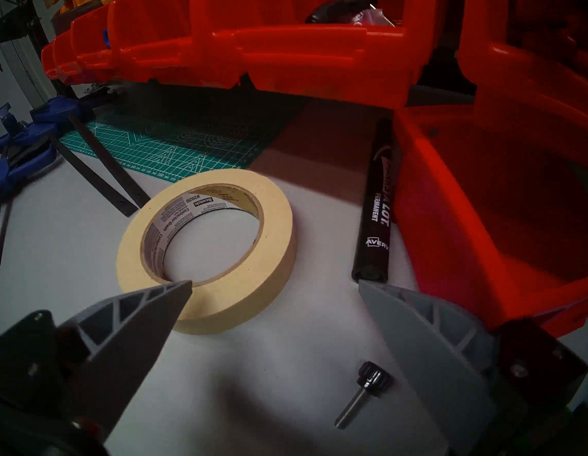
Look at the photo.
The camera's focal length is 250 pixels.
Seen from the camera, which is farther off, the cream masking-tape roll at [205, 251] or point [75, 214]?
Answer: Point [75, 214].
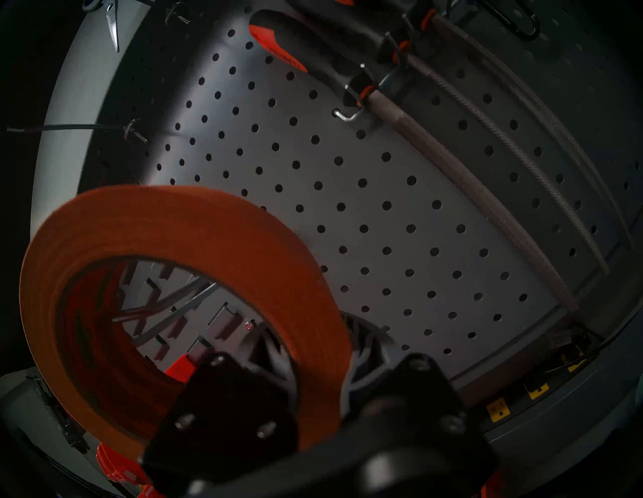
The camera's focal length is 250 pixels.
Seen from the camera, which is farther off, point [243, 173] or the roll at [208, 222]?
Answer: Point [243, 173].
